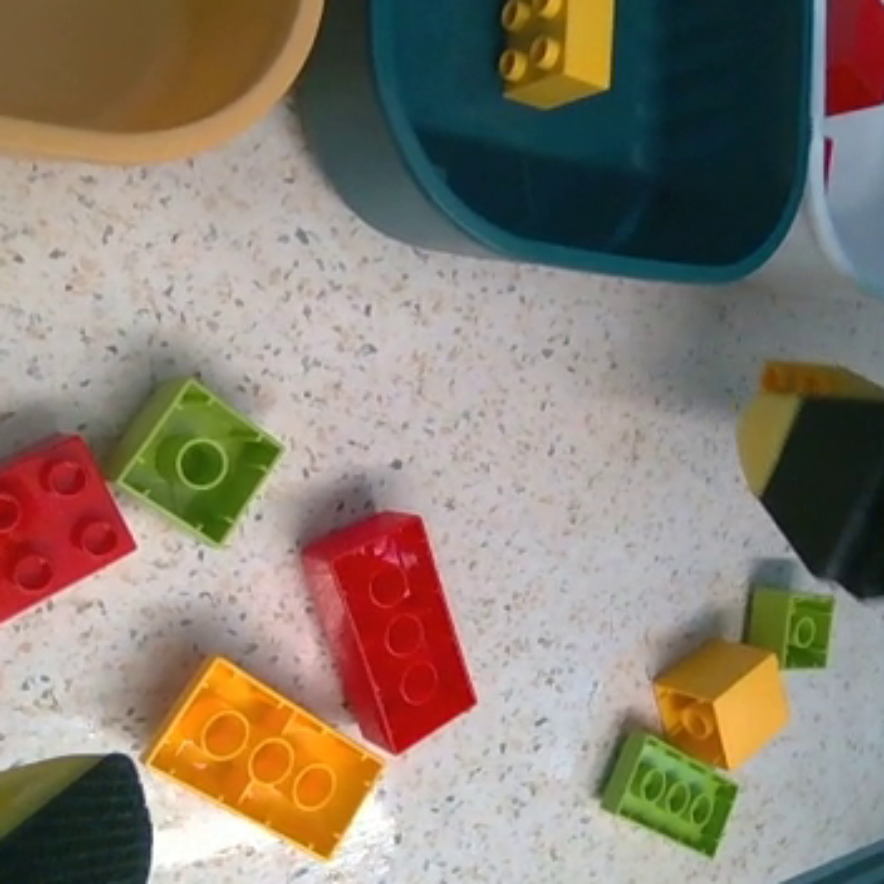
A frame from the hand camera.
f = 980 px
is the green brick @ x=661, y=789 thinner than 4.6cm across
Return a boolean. True
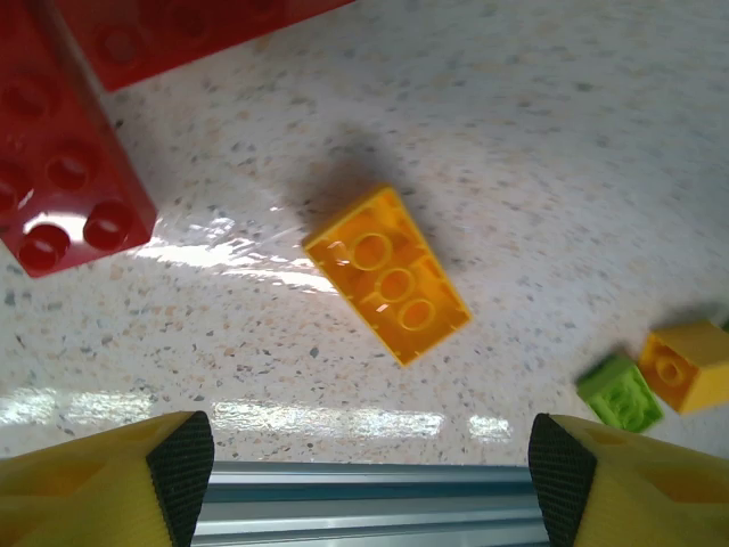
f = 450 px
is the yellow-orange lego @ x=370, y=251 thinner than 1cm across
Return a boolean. False
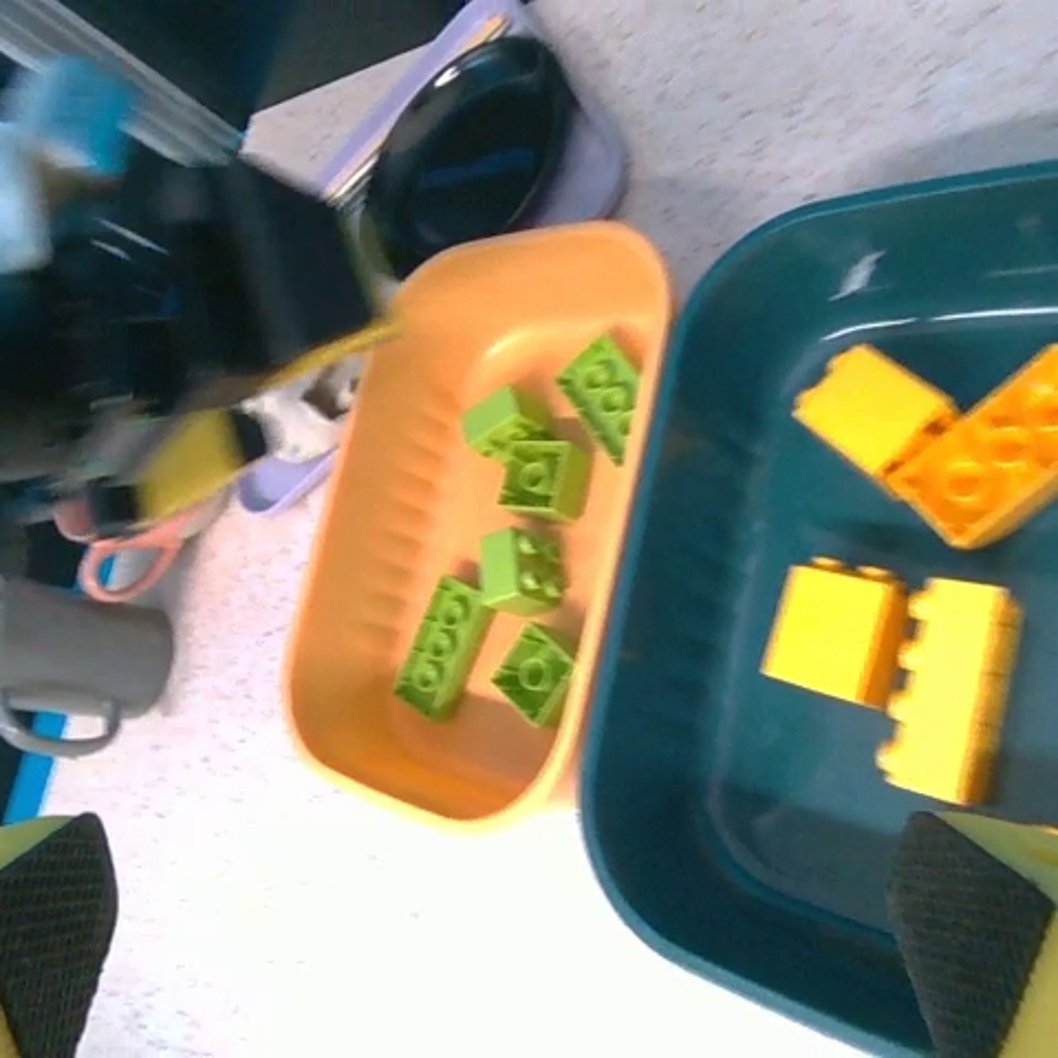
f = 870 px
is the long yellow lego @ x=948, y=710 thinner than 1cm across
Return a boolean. False
